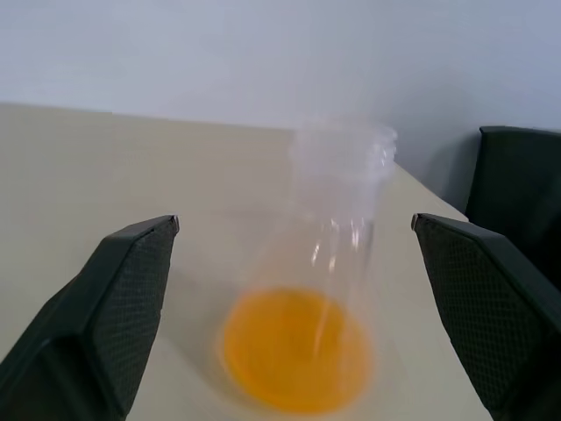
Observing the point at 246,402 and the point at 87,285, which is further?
the point at 246,402

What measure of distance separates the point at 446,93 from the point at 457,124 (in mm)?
84

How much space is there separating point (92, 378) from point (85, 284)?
0.054 ft

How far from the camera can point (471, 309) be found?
7.3 centimetres

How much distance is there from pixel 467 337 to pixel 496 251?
0.02 meters

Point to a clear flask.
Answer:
(342, 174)

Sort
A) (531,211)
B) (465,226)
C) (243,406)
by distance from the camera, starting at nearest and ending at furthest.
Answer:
(465,226), (243,406), (531,211)

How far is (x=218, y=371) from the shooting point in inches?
8.08

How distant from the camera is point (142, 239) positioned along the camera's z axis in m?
0.07

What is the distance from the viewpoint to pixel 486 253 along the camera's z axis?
0.229 feet

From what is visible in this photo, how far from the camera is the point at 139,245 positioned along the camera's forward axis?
0.07 m

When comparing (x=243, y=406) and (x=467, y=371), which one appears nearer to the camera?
(x=467, y=371)

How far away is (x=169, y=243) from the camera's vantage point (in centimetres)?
9.8

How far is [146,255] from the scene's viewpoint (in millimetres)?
75

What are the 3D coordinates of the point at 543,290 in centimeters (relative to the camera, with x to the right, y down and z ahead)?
(4.8, 1.4, 6.1)

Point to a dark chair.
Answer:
(518, 193)

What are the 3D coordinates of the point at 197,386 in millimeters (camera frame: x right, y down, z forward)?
(-45, 102, 198)

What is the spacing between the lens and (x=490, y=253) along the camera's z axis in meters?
0.07

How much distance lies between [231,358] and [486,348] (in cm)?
17.0
